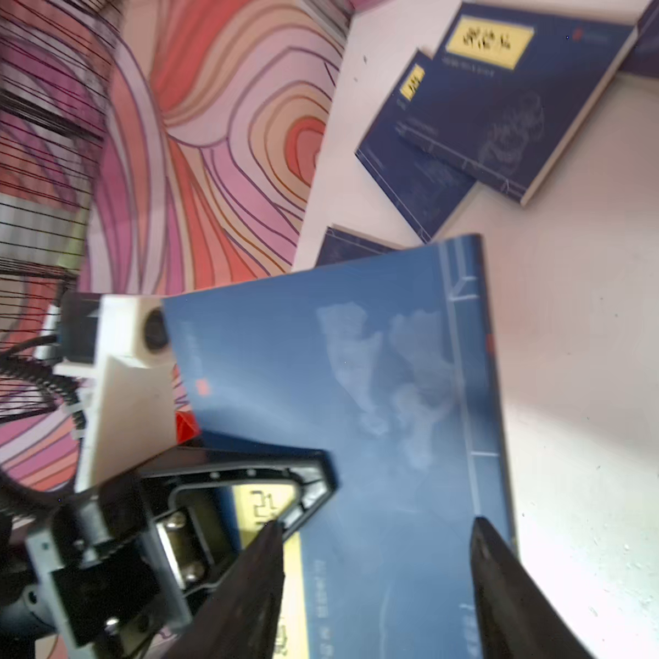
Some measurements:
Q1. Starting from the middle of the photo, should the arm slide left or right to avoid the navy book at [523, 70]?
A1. Left.

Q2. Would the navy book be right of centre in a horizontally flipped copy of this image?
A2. No.

